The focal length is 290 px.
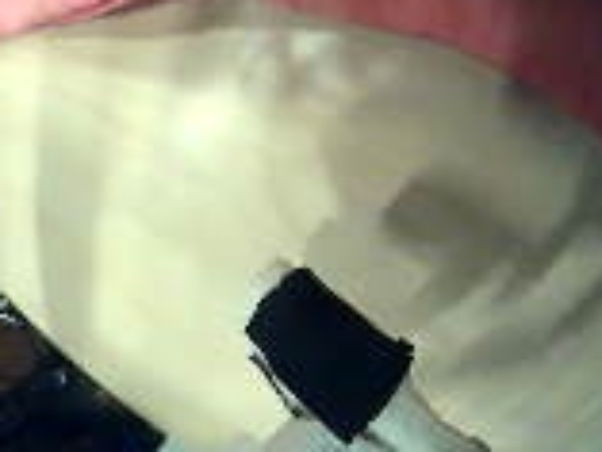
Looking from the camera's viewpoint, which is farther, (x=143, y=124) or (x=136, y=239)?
(x=136, y=239)

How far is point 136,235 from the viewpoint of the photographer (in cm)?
12.5

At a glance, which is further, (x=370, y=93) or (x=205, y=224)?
(x=205, y=224)

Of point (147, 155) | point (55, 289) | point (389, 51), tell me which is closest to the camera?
point (389, 51)

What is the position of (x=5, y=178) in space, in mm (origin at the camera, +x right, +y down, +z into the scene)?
(-204, -32, 130)

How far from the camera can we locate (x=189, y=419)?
18.8 centimetres

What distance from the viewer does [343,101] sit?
0.294 feet

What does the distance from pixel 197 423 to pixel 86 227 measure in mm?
168

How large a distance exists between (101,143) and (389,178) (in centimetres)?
12.1

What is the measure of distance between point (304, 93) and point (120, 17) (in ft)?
0.27

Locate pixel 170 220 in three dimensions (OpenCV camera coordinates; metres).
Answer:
(-0.056, -0.002, 0.118)

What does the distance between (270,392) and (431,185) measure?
12.9 centimetres

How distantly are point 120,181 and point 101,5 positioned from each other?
7.8 cm

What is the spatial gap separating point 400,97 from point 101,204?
5.45 inches

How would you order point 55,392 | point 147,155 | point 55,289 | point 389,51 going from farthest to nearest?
point 55,392 > point 55,289 > point 147,155 > point 389,51

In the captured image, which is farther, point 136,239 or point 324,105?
point 136,239

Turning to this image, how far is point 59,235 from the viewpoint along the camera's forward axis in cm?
13.9

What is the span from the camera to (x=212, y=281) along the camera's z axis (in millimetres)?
127

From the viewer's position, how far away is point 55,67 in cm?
9.2

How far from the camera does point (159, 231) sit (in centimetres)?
12.2

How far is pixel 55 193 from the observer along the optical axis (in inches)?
4.93

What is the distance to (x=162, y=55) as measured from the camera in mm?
88

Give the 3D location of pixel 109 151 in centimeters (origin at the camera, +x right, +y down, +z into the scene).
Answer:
(-8.5, -3.4, 10.8)
